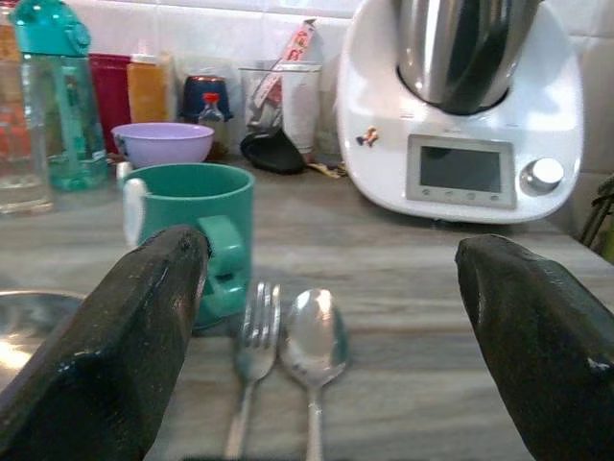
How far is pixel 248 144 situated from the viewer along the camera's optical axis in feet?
2.069

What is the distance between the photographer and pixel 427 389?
0.216 m

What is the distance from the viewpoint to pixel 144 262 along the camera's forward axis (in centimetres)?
7.4

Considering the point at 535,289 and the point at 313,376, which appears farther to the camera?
the point at 313,376

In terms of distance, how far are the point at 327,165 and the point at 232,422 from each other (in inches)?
20.23

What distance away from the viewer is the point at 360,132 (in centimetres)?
46.7

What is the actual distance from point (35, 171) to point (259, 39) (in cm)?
43.7

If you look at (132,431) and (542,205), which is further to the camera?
(542,205)

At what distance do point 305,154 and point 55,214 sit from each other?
37.9 cm

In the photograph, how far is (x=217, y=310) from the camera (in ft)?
0.711

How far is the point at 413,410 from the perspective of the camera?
20.2 cm

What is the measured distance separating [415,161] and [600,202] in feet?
1.523

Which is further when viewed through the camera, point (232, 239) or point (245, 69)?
point (245, 69)

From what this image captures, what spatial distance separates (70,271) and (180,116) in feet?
1.364

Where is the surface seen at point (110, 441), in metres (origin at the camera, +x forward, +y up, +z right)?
(0.060, -0.034, -0.031)

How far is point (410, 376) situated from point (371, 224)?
23.7 cm

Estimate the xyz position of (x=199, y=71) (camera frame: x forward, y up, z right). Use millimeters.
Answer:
(651, 255, -181)

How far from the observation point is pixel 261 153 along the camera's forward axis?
620 millimetres

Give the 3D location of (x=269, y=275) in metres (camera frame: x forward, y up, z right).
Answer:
(0.320, -0.041, -0.031)

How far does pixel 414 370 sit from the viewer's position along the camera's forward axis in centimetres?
22.9

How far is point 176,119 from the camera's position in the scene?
0.665 metres

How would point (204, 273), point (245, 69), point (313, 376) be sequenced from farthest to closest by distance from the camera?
point (245, 69)
point (313, 376)
point (204, 273)

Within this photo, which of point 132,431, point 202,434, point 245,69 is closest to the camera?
point 132,431
